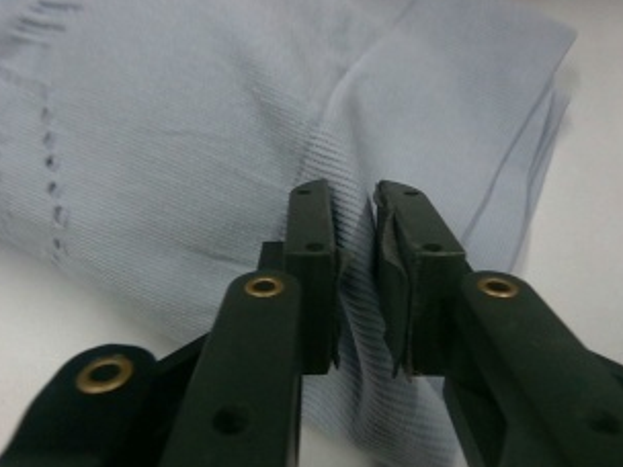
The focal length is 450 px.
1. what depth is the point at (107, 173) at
113 mm
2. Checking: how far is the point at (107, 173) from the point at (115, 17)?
47 mm
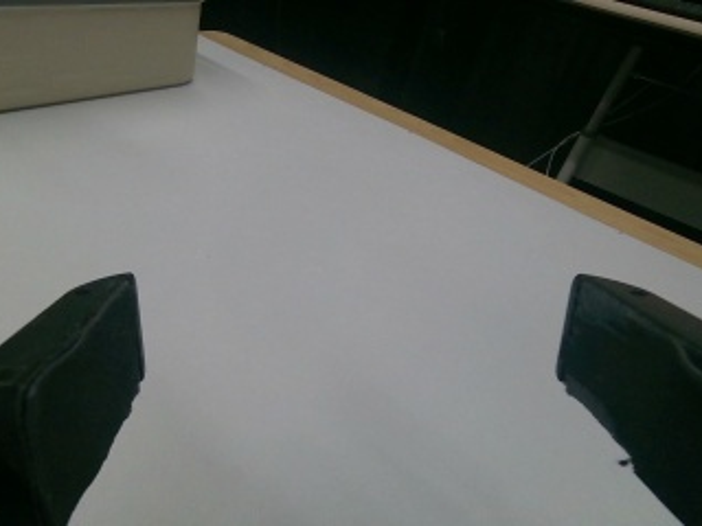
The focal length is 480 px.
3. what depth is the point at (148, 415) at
176 mm
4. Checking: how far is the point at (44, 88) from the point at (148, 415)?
297 mm
